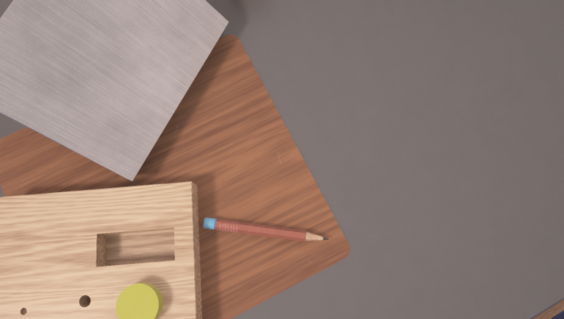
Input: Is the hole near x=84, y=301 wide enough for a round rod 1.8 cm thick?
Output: nope
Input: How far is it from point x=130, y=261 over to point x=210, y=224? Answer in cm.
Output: 7.5
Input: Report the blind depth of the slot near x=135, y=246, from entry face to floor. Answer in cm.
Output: 2.0
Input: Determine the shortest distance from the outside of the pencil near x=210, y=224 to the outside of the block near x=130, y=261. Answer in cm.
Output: 0.5
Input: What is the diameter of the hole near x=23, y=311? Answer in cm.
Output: 0.5
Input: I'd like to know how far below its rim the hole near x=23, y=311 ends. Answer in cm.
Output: 0.4
